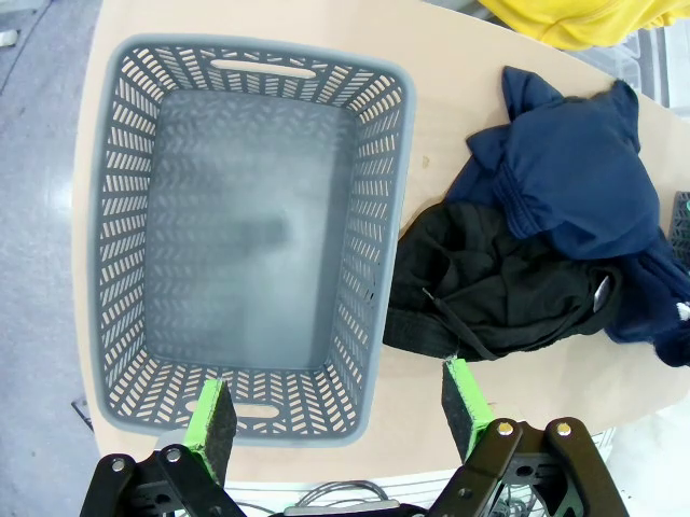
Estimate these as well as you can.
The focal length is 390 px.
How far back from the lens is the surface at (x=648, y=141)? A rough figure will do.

From where the picture was taken, the surface at (x=648, y=141) is about 47 cm away.

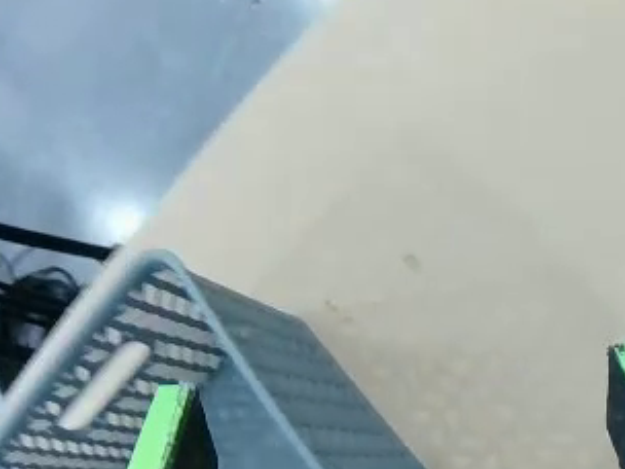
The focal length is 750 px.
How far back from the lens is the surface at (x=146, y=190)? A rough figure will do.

From where the picture was taken, the surface at (x=146, y=190) is about 183 cm away.

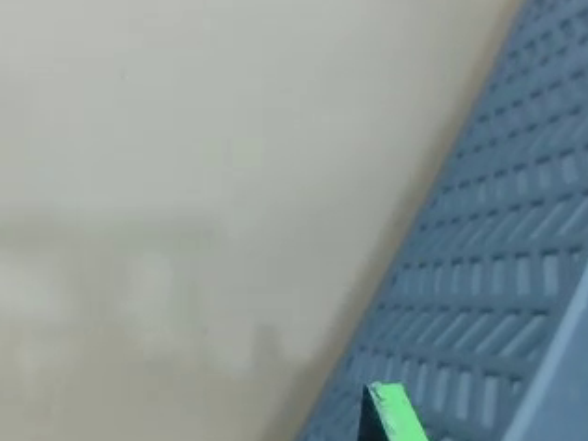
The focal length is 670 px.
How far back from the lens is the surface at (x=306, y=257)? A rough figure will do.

From where the picture was taken, the surface at (x=306, y=257) is about 25 cm away.

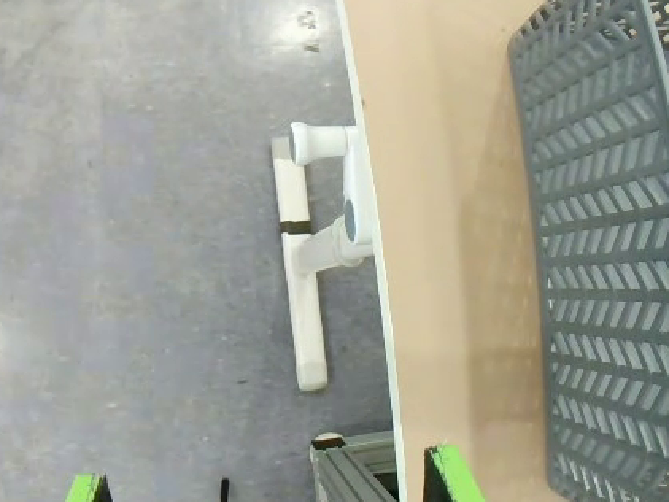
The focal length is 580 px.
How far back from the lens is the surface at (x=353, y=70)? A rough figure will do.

From where the picture was taken, the surface at (x=353, y=70) is about 30 cm away.

